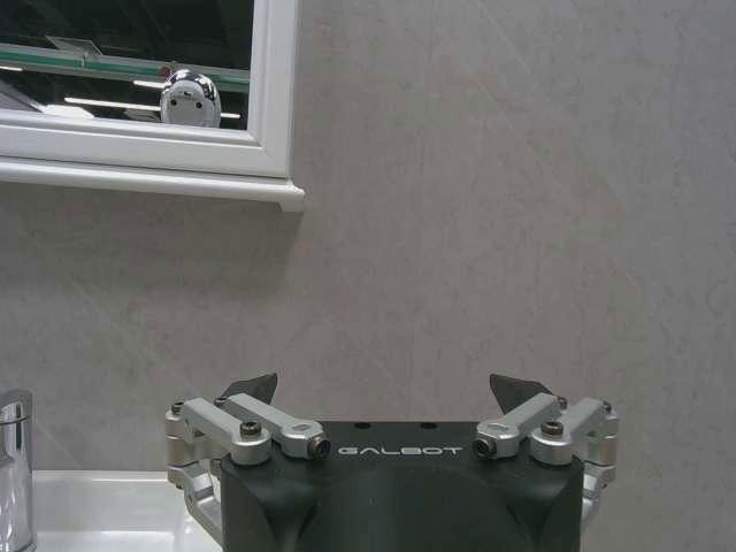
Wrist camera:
Operator: Tell me the distance from the viewpoint to the point at (x=717, y=306). I need it in millimeters. Format: JSON
Robot: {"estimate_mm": 694}
Operator: How far is the point at (x=167, y=513) from me, looking through this camera, in millimeters? Format: JSON
Robot: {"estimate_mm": 597}
Operator: distance from camera to the point at (x=666, y=334), in millimeters? Format: JSON
Robot: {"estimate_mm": 688}
Operator: What's the distance from my viewpoint to the point at (x=512, y=357), in millimeters? Format: JSON
Robot: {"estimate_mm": 667}
Operator: At what distance from the camera does the point at (x=430, y=113) appear, in millimeters? Format: JSON
Robot: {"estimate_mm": 628}
